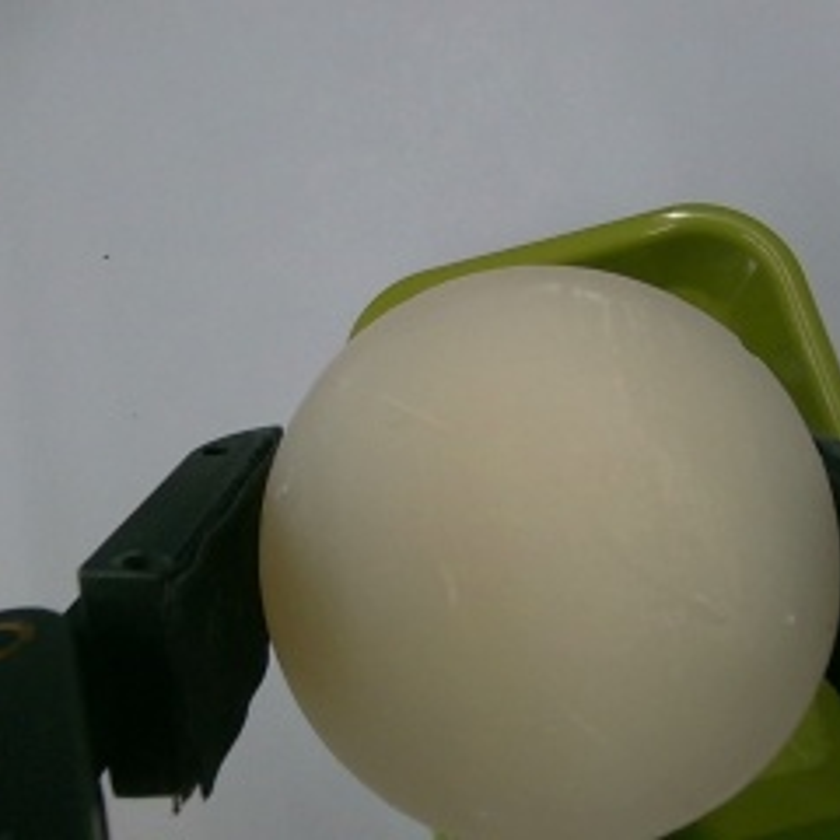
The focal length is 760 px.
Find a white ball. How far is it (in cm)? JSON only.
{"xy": [554, 537], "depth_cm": 7.3}
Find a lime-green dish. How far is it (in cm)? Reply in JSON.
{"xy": [698, 250], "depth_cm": 15.3}
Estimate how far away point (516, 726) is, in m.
0.07
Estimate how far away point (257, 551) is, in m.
0.08
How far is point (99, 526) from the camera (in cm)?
18.3
